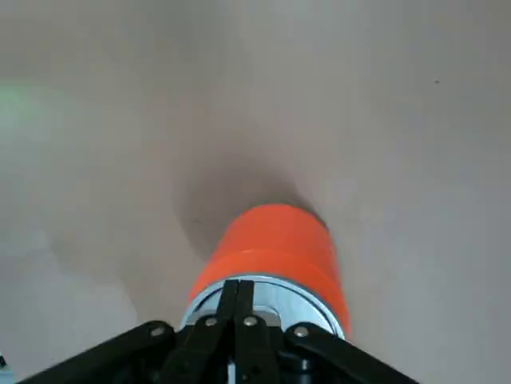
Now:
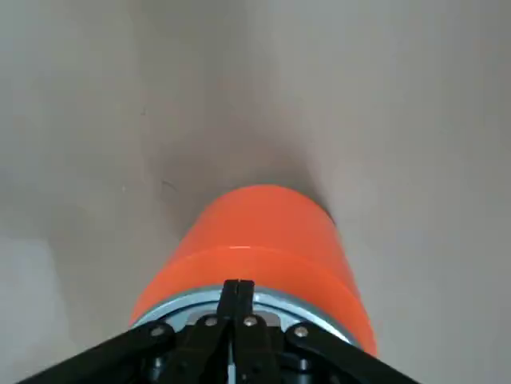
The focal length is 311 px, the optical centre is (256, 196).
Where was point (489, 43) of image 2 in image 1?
[394, 68]
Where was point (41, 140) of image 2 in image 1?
[101, 206]
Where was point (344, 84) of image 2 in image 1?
[298, 120]
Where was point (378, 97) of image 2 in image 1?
[324, 123]
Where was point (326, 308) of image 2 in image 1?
[288, 275]
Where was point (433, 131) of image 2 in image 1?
[372, 138]
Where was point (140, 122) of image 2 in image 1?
[163, 179]
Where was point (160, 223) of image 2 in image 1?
[192, 248]
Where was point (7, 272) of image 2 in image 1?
[94, 305]
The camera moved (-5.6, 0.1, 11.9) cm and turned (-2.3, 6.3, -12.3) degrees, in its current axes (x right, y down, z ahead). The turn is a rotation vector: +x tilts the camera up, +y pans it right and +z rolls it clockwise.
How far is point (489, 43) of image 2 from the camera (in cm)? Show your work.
Match in image 1: (394, 68)
Lens distortion: small
Corrected for the turn = (394, 68) rotated by (2.3, -6.3, 12.3) degrees = (381, 88)
Parallax in x = 381 - 489 = -108 px
Pixels from centre = 381 - 256 = 125 px
Depth = (focal length × move right - pixels from centre × move ahead) / parallax = (311 × (-5.6) - 125 × 11.9) / (-108) = (-1741.6 - 1487.5) / (-108) = -3229.1 / (-108) = 29.9 cm
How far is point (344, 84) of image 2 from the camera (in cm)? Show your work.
Match in image 1: (298, 120)
Lens distortion: small
Corrected for the turn = (298, 120) rotated by (2.3, -6.3, 12.3) degrees = (281, 115)
Parallax in x = 281 - 344 = -63 px
Pixels from centre = 281 - 256 = 25 px
Depth = (focal length × move right - pixels from centre × move ahead) / parallax = (311 × (-5.6) - 25 × 11.9) / (-63) = (-1741.6 - 297.5) / (-63) = -2039.1 / (-63) = 32.4 cm
